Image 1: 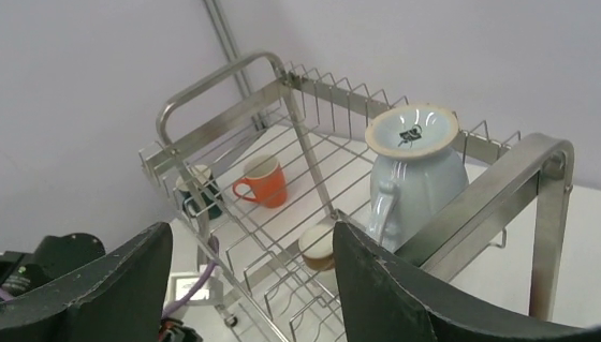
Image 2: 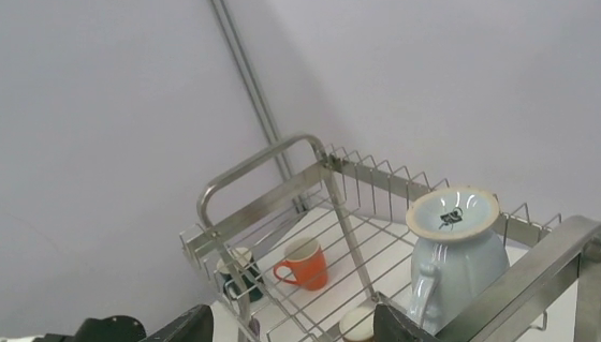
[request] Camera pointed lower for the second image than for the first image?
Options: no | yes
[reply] no
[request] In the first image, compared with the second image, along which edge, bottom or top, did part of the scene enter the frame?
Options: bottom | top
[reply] bottom
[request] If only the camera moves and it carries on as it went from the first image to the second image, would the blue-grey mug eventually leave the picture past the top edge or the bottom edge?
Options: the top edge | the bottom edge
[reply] the bottom edge
